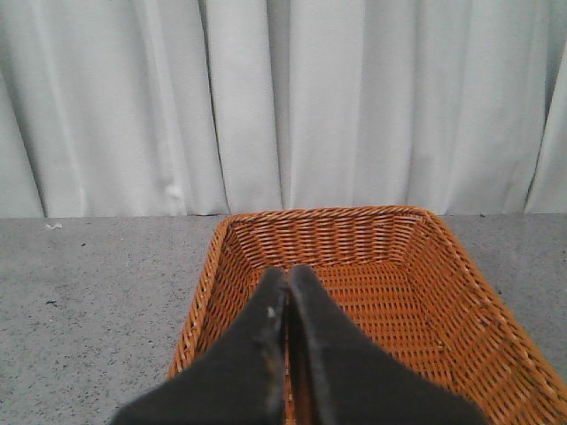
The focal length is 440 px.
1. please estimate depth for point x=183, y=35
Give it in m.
Approximately 0.536 metres.
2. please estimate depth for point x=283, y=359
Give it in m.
Approximately 0.070 metres.
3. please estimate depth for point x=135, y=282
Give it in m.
Approximately 0.498 metres.
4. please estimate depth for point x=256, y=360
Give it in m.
Approximately 0.067 metres.
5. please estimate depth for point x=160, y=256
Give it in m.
Approximately 0.547 metres.
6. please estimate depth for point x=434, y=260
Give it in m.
Approximately 0.427 metres.
